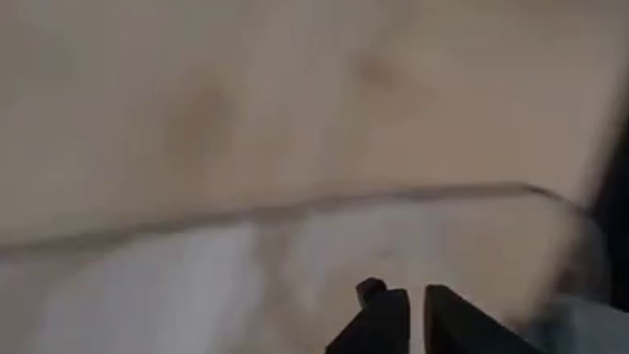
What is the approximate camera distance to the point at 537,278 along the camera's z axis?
0.299 m

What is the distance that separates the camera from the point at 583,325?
288 mm

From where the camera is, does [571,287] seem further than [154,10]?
Yes

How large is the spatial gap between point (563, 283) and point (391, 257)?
11.0cm

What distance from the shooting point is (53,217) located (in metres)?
0.241

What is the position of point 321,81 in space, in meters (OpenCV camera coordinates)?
(0.004, -0.045, 0.262)

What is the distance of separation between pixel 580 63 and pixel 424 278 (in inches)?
5.92

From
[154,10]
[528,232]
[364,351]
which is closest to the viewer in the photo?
[364,351]

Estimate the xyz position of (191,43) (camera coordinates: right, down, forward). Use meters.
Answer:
(-0.053, -0.058, 0.248)

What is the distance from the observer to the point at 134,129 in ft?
0.806

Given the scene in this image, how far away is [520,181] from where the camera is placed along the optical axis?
291mm

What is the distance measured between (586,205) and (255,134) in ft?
0.640

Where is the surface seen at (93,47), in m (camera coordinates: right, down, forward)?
(-0.092, -0.054, 0.240)

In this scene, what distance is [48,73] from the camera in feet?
0.778

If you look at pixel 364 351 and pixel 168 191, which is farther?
pixel 168 191

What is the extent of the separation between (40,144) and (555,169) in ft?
0.848

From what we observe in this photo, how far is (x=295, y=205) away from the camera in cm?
26.4

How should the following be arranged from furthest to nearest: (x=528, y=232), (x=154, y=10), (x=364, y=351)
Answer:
(x=528, y=232)
(x=154, y=10)
(x=364, y=351)

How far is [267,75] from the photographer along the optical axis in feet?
0.841

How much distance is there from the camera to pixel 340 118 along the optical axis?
26.6 centimetres

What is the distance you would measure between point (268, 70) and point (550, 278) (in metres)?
0.198

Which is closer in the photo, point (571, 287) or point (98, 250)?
point (98, 250)
